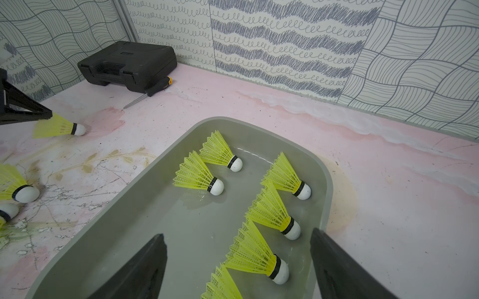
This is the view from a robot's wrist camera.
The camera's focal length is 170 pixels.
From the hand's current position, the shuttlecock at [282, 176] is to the right.
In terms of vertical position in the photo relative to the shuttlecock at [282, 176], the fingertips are further down.
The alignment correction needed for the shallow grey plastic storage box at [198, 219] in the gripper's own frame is 64 millimetres to the left and 132 millimetres down.
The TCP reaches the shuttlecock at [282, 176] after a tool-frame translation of 70 millimetres to the right, 72 millimetres down and 158 millimetres forward.
